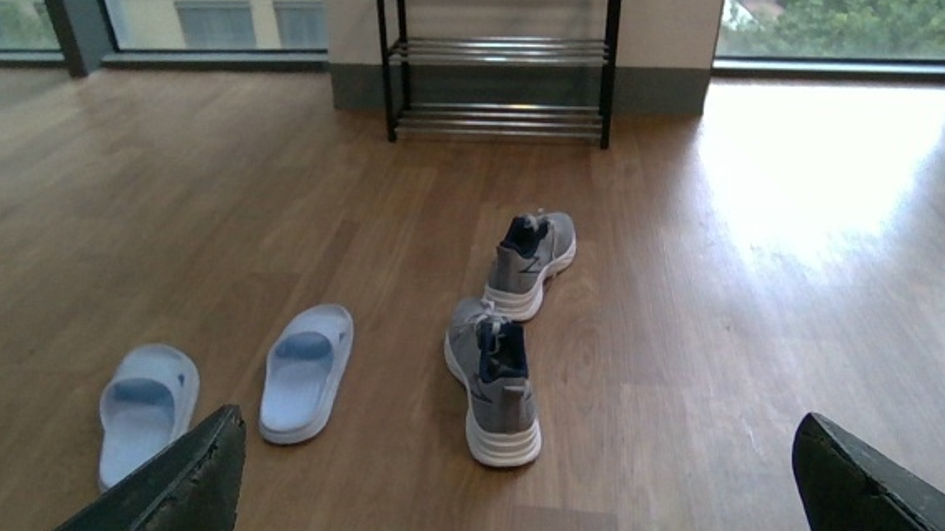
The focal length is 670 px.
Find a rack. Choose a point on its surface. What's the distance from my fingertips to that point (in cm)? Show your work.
Where the fingertips would meet: pixel (518, 429), depth ≈ 10.0 cm
Rack: pixel (408, 55), depth ≈ 163.4 cm
Forward = object depth − fingertip depth = 163.4 − 10.0 = 153.4 cm
Right of the fingertips ≈ -15.1 cm
Down from the fingertips ≈ -57.9 cm
Total distance = √(forward² + right² + down²) = √(153.4² + (-15.1)² + (-57.9)²) = 164.7 cm
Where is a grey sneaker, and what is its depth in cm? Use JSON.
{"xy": [483, 340], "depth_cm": 75.4}
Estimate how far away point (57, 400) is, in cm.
83.8
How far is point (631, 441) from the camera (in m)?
0.76
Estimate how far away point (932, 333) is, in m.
0.92
